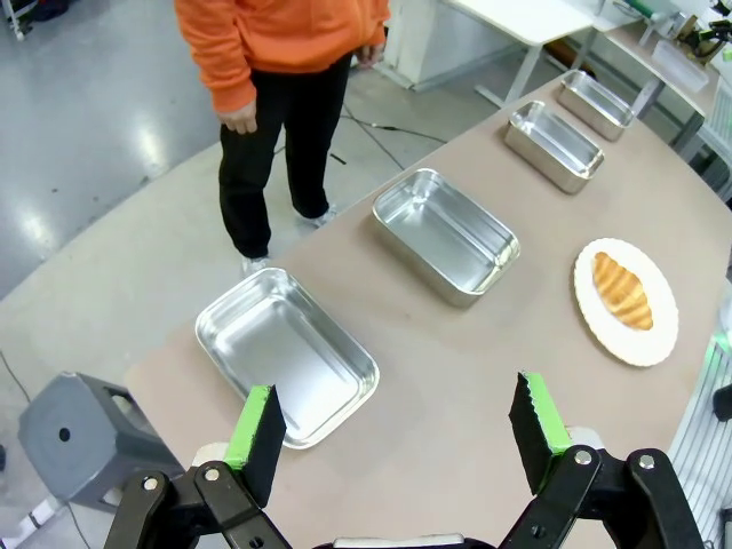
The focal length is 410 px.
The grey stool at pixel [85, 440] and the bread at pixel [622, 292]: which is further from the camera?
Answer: the grey stool
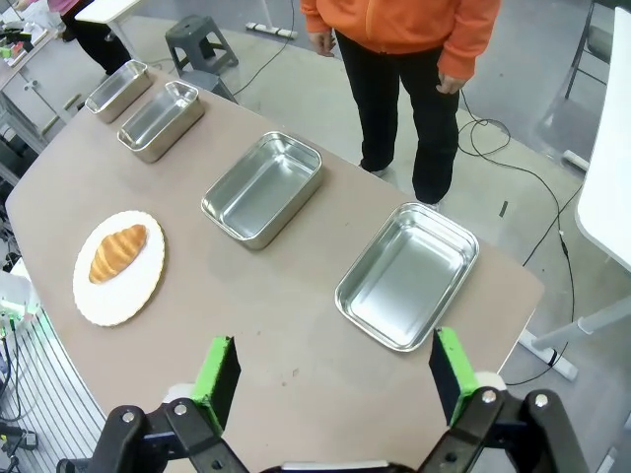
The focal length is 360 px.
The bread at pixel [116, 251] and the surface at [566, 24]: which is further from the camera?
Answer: the surface at [566, 24]
